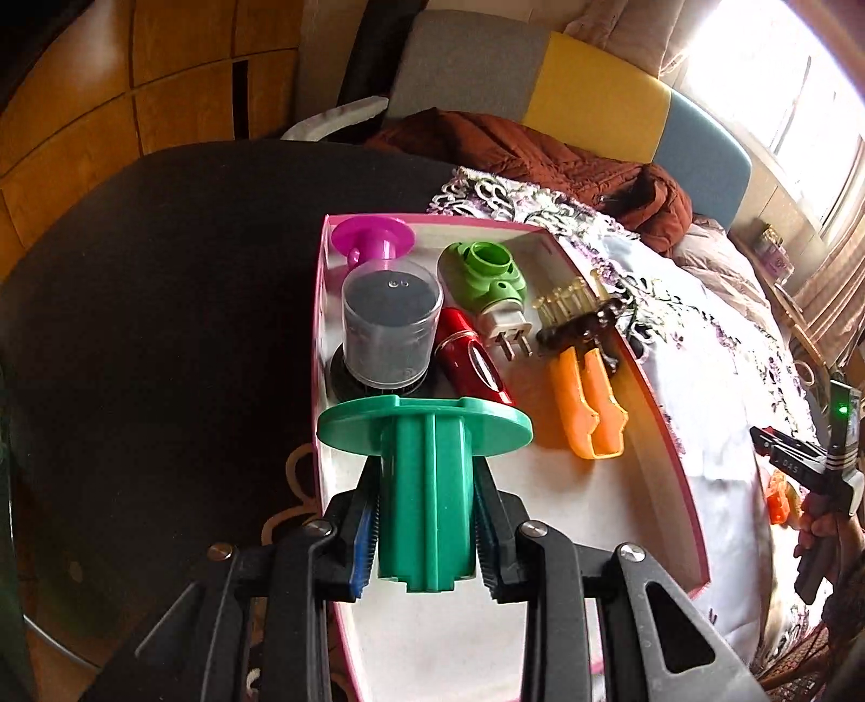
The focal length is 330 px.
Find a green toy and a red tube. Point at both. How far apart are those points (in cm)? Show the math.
Green toy: pixel (425, 442), depth ≈ 9.3 cm
Red tube: pixel (464, 359), depth ≈ 16.9 cm
Gap across the image ≈ 3.4 cm
Depth gap = 16.9 - 9.3 = 7.6 cm
Straight-line distance = √(gap across the image² + depth gap²) = √(3.4² + 7.6²) = 8.3 cm
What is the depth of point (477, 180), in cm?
32.0
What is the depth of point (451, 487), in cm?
8.7
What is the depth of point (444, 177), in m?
0.353
